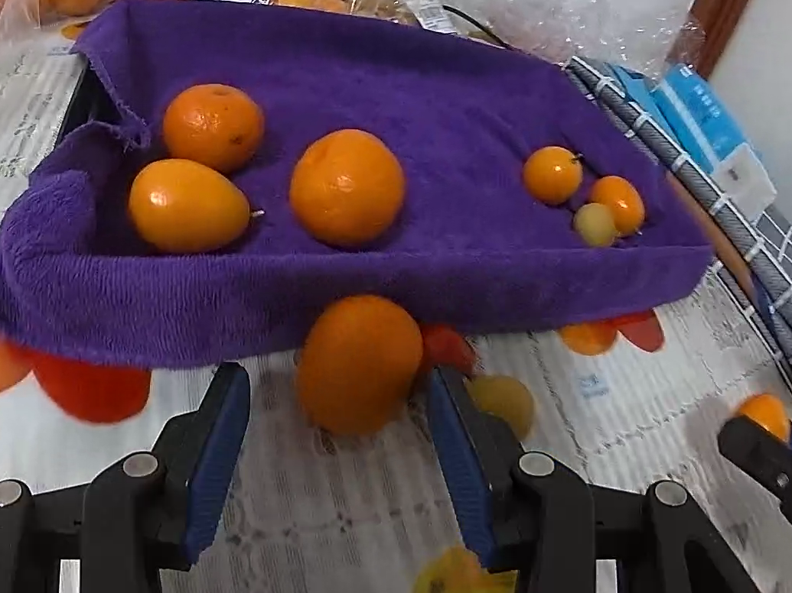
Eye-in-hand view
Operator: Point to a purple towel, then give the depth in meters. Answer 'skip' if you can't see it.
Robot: (422, 92), 0.297 metres
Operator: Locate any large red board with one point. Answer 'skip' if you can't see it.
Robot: skip
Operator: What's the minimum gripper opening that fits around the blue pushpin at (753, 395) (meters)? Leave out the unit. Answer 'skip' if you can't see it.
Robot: skip
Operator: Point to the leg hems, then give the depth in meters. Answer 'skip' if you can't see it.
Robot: skip
